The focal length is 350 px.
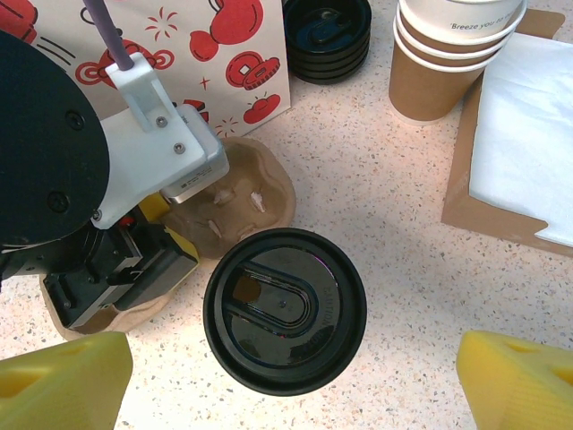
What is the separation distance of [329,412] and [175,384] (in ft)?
0.407

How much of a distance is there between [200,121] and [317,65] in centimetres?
19.6

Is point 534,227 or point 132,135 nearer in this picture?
point 132,135

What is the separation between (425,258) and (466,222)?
0.148 feet

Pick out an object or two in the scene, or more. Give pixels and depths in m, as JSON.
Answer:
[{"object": "white napkin", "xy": [528, 134], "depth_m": 0.304}, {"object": "takeout coffee", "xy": [285, 309], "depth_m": 0.180}, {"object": "brown paper sheet", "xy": [466, 206], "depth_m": 0.272}]

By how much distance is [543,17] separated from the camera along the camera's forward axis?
0.324m

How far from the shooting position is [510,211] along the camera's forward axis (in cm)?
25.3

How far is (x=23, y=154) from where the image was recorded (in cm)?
9.2

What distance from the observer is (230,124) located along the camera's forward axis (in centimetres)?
33.3

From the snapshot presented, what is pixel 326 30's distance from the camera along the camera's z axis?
0.351 meters

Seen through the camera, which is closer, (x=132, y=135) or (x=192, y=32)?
(x=132, y=135)

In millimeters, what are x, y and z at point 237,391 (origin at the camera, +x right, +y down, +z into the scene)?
(-40, 137, 276)

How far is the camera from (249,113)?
0.336 meters

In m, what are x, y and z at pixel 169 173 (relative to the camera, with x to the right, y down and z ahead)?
(-0.059, -0.023, 0.175)

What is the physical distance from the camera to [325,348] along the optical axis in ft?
0.573

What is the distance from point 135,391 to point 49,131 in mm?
250

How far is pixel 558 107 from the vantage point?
1.018 feet

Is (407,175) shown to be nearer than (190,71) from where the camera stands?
No
